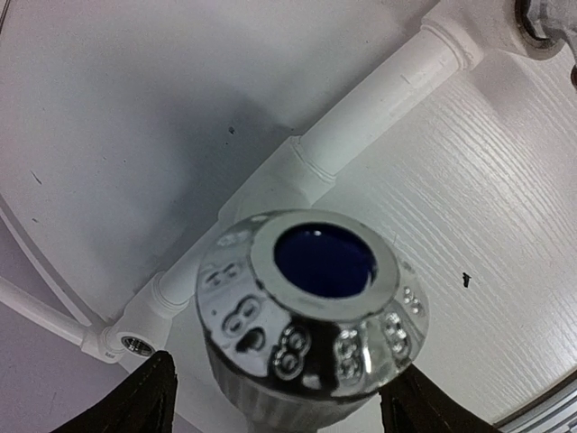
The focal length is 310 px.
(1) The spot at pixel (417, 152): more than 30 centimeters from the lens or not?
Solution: no
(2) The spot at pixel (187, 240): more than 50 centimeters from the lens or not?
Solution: no
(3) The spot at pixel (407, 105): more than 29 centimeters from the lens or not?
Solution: no
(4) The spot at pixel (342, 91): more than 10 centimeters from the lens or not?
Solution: yes
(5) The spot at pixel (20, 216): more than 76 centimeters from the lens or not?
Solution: no
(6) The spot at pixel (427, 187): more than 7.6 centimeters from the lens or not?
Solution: yes
